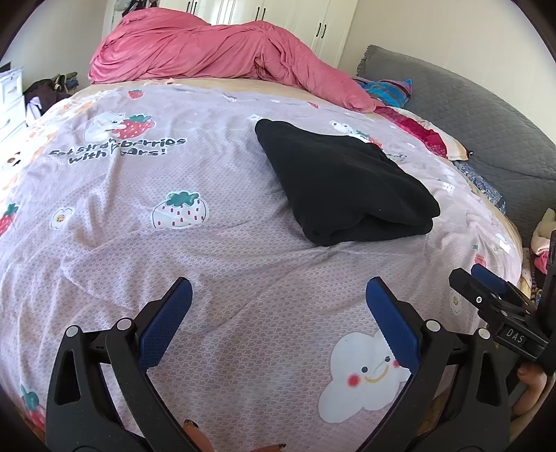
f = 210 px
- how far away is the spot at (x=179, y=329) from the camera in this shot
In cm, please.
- 12 cm
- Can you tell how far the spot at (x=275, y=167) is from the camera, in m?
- 0.26 m
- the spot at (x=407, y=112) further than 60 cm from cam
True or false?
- true
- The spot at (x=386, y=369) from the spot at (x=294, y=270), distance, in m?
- 0.12 m
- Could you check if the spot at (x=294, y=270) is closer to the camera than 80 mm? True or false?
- false
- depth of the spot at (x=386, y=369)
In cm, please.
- 12 cm
